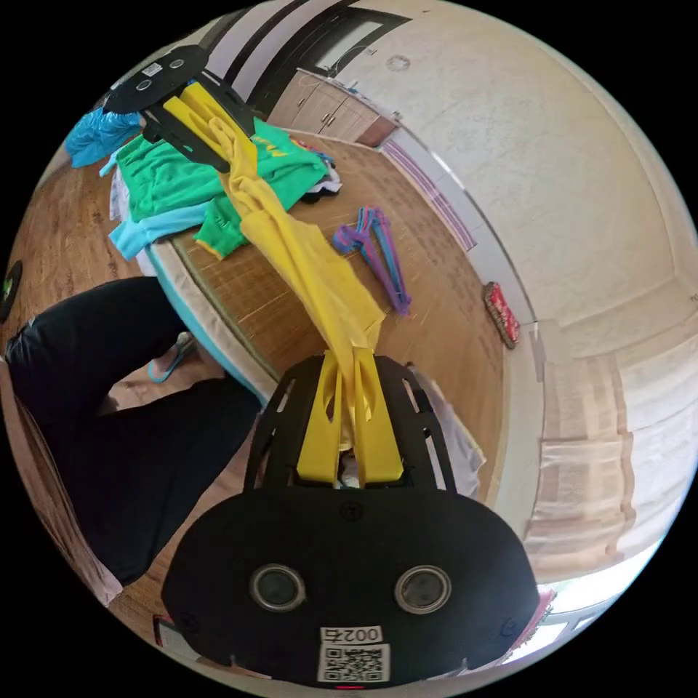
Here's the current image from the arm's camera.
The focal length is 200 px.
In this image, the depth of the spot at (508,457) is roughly 35.0 inches.
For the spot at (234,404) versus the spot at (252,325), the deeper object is the spot at (252,325).
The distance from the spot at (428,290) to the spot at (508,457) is 42.1 inches.
